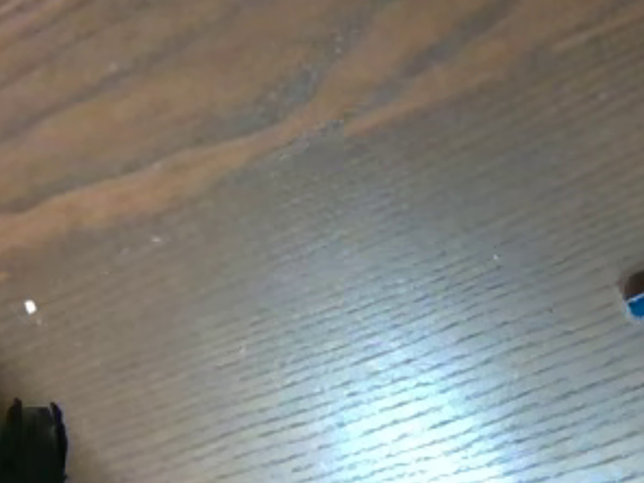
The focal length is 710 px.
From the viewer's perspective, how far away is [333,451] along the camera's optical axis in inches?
10.61

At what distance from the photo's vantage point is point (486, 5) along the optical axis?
0.709ft

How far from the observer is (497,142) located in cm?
22.6

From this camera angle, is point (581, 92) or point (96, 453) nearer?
point (581, 92)

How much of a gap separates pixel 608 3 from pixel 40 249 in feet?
0.72

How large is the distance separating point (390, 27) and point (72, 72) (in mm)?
114

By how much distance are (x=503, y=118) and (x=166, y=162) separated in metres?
0.12

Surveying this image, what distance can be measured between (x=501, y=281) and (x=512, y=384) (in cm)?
3.8

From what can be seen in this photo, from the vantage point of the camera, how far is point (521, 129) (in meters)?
0.22

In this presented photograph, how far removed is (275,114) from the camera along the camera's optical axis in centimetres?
24.2

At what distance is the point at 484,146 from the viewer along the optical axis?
0.745 feet

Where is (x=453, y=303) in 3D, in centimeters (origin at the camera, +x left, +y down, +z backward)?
(-4.6, 2.1, -24.3)

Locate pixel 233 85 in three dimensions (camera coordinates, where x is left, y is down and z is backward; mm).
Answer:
(29, -53, -244)

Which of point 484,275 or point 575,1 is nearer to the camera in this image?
point 575,1

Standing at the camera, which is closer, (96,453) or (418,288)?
(418,288)

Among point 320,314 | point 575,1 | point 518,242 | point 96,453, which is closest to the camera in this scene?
point 575,1

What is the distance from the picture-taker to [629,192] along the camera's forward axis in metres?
0.22

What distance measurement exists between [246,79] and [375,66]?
1.75 inches

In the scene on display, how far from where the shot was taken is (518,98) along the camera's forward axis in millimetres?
220

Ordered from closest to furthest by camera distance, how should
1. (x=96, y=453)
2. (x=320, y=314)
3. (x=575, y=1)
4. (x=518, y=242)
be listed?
(x=575, y=1) → (x=518, y=242) → (x=320, y=314) → (x=96, y=453)

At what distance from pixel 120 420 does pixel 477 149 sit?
0.17 meters

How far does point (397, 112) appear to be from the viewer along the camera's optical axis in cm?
23.2

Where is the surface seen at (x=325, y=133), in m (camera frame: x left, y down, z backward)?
(-0.002, -0.037, -0.240)
